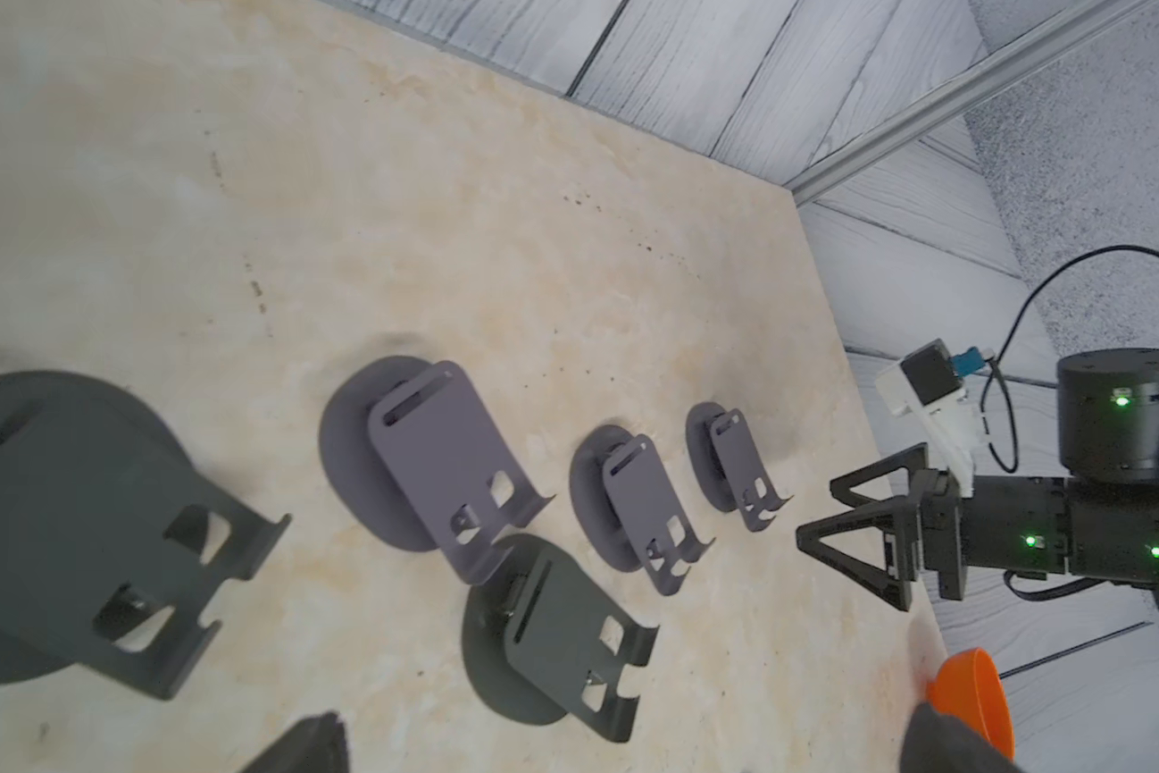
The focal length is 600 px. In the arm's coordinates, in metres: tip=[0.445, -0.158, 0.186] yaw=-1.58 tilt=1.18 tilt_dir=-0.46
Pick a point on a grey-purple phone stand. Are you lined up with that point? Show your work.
Grey-purple phone stand: pixel (736, 483)
Where the gripper would land if lowered straight down: (238, 748)
Offset right in the image ≈ 0.293 m
Offset up in the image ≈ 0.166 m
Image right, in the arm's axes = (cos(yaw), sin(yaw)) = (cos(-1.58), sin(-1.58)) = (-0.009, -1.000)
Image up, in the arm's axes = (-sin(yaw), cos(yaw)) = (1.000, -0.009)
Move = offset right * image right + offset up * image up = 0.293 * (-0.009, -1.000) + 0.166 * (1.000, -0.009) = (0.163, -0.294) m
Goal = tip + move = (0.445, -0.158) + (0.163, -0.294) = (0.608, -0.452) m
Distance to move = sqrt(0.163^2 + (-0.294)^2) = 0.336 m
Lined up (within 0.02 m)? 0.336 >= 0.02, so no
